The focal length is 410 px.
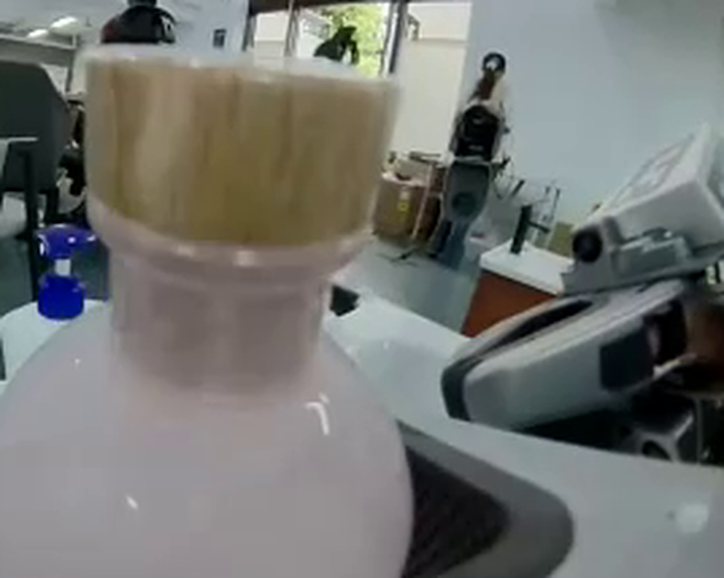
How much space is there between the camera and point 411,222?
3.88 metres

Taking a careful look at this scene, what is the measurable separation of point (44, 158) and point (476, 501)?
52.51 inches

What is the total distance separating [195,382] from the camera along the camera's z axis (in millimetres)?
51

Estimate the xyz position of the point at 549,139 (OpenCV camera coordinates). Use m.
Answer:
(1.732, -1.243, 3.647)

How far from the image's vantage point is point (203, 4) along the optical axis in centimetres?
528.2

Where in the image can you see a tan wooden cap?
[228, 149]

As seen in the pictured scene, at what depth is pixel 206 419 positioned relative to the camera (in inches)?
2.02

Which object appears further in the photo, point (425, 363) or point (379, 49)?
point (379, 49)

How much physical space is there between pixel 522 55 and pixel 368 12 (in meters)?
2.14

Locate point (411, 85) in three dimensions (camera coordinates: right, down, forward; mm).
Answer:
(696, -2299, 4574)

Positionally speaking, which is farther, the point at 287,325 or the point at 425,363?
the point at 425,363

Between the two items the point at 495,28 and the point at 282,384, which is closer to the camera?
the point at 282,384

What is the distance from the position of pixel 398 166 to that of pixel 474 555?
4.36m

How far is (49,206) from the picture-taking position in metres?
1.29

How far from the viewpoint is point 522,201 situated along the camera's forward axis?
357.9cm

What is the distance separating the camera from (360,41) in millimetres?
4748

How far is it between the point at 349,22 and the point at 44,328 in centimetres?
552.6

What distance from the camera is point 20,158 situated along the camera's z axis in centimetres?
58.5
